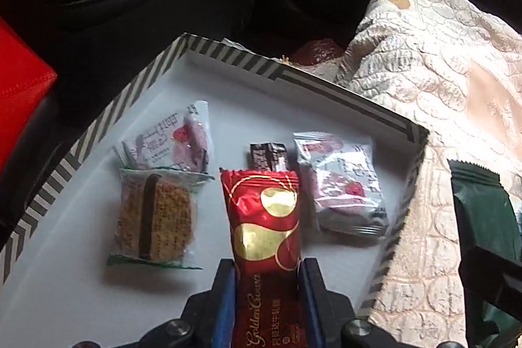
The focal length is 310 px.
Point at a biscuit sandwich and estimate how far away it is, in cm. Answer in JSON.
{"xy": [154, 217], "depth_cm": 18.1}
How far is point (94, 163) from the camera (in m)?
0.22
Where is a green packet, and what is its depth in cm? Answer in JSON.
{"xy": [482, 209], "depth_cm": 10.9}
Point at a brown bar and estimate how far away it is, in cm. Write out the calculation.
Position in the image: (269, 156)
Edge pixels: (248, 156), (287, 156)
Span in the image = 287 − 248 = 39 px
Actual span ≈ 2.8 cm
Distance from the camera = focal length × actual span / span in the image = 310 × 2.8 / 39 = 22.3 cm
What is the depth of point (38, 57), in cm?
18.1
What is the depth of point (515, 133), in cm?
31.7
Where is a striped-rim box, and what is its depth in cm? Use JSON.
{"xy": [312, 82], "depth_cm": 23.1}
